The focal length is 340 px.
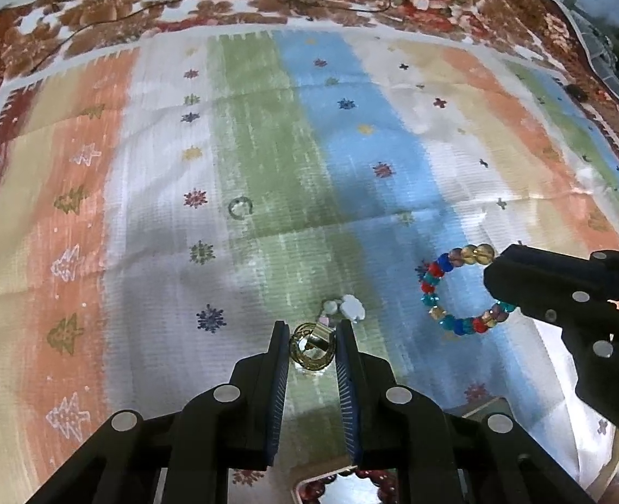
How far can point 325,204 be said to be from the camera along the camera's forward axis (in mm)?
314

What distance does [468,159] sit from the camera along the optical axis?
37.4 cm

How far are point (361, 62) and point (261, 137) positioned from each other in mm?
248

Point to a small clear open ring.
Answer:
[241, 206]

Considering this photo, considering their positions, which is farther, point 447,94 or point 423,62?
point 423,62

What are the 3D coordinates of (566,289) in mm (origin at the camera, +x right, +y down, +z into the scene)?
(95, 14, 96)

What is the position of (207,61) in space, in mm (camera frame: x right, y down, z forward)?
(-150, -279, 418)

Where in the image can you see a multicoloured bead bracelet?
(455, 292)

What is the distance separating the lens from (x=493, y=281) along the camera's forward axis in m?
0.130

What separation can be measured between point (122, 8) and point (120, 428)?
799 millimetres

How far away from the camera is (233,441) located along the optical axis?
0.222 feet

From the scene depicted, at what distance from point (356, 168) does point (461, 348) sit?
8.09 inches

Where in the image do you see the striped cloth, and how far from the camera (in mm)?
(360,137), 364 mm

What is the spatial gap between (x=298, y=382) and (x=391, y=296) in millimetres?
107

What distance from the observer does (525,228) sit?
33.9cm

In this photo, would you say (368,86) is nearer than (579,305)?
No

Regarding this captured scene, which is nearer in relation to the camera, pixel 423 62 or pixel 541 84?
pixel 423 62

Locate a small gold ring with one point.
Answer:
[312,353]

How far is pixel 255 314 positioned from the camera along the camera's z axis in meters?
0.255

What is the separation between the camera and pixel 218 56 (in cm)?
42.8

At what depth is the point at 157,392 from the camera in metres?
0.211
